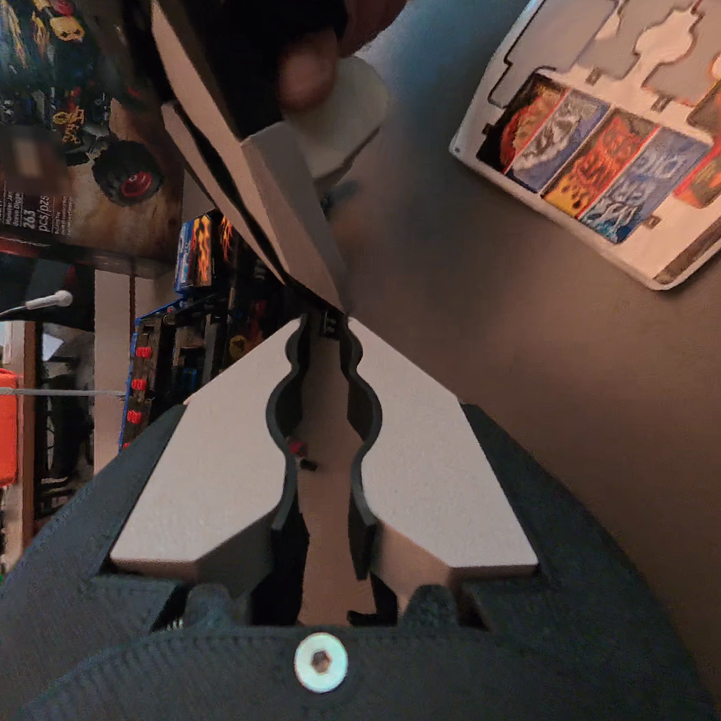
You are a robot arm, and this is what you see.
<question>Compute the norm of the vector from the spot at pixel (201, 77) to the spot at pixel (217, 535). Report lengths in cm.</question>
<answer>About 11.7 centimetres.</answer>
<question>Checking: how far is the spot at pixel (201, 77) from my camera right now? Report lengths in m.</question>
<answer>About 0.113 metres.</answer>
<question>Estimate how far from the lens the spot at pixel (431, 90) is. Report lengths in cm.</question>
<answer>About 19.5 centimetres.</answer>
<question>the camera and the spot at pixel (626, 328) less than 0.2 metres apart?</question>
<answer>Yes.</answer>
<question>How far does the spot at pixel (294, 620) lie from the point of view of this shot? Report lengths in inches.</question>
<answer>About 9.2 inches.</answer>
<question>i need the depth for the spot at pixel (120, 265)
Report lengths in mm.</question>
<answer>About 372 millimetres.</answer>
